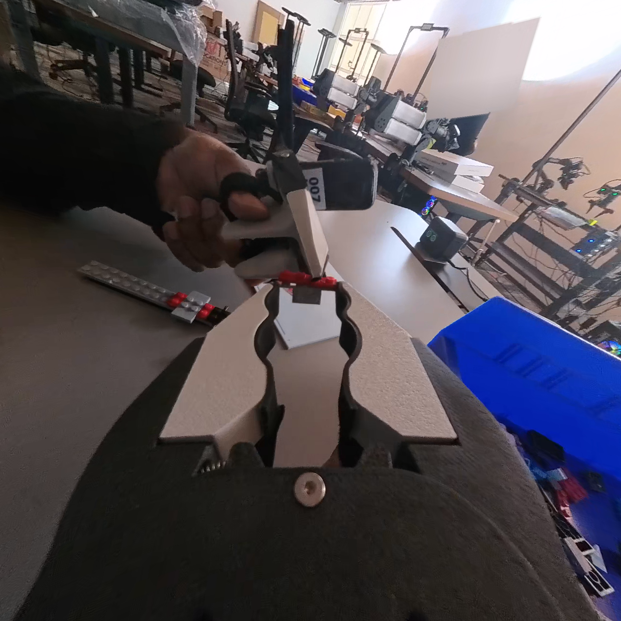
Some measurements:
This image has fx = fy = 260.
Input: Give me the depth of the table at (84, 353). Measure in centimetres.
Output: 16.8 cm.
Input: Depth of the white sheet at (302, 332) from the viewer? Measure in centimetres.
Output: 24.8 cm.
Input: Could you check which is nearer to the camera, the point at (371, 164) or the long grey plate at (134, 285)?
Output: The long grey plate at (134, 285).
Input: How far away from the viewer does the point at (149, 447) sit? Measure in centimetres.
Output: 6.0 cm.
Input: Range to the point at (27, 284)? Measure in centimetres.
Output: 18.6 cm.
